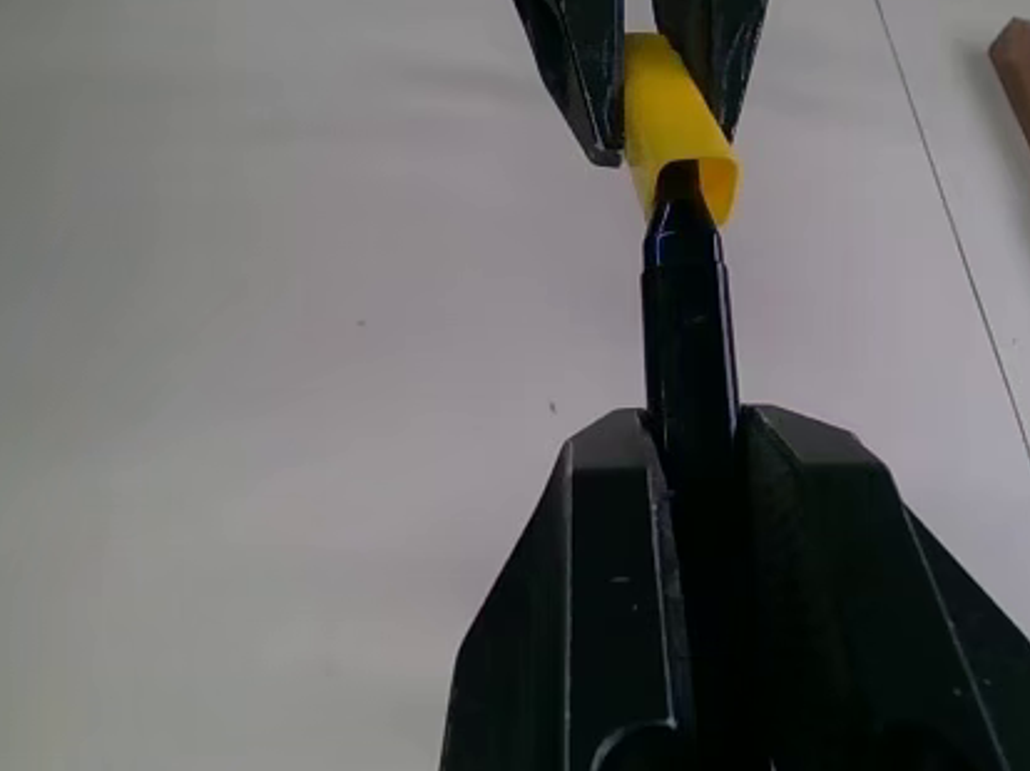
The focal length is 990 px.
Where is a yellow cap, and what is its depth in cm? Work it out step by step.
Location: (672, 125)
Edge pixels: (625, 130), (720, 130)
Size in pixels = 720 − 625 = 95 px
True size ≈ 1.1 cm
Depth = focal length × true size ÷ size in pixels = 990 × 1.1 ÷ 95 = 11.5 cm
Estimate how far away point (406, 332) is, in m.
0.26
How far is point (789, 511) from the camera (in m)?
0.07
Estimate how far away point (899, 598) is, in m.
0.07
